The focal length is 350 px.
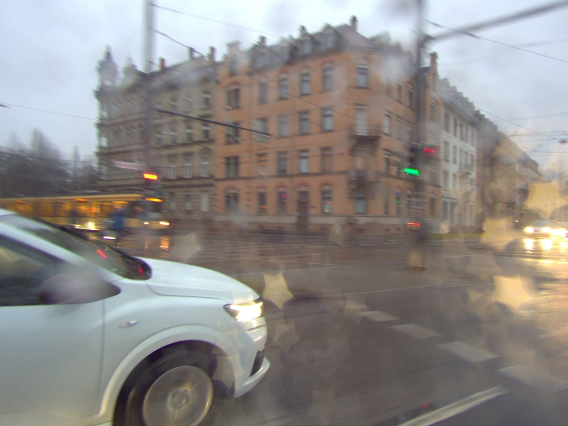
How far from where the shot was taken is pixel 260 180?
112 feet

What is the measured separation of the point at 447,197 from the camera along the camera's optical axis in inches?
1683

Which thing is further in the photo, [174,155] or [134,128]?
[134,128]

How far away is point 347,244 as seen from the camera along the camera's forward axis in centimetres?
2921

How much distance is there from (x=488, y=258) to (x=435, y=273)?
4.08m

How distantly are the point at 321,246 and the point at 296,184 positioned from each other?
5860 mm

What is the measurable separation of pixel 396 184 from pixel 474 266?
80.1ft

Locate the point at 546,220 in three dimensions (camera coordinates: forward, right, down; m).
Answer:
(29.43, 23.21, 0.64)

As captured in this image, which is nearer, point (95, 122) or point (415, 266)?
point (415, 266)

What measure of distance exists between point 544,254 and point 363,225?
1664cm

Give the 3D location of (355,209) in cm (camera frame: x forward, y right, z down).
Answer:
(2948, 609, -23)

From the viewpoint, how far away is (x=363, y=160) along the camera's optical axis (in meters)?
29.2

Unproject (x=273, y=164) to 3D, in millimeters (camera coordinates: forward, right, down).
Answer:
(33200, -916, -4354)

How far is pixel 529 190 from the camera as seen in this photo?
42.6m

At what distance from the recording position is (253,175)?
34.6 meters

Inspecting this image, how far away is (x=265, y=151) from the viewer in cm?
3372

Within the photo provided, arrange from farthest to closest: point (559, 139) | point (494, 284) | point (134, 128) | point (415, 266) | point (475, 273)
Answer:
point (134, 128)
point (559, 139)
point (415, 266)
point (475, 273)
point (494, 284)

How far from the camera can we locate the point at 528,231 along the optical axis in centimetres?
3022

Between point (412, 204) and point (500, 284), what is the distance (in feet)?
9.33

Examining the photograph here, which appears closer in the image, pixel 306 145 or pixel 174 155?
pixel 306 145

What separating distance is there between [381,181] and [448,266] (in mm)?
22309

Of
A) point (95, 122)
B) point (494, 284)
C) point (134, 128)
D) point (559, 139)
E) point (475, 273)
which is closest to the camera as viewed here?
point (494, 284)

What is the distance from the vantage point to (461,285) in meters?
6.90
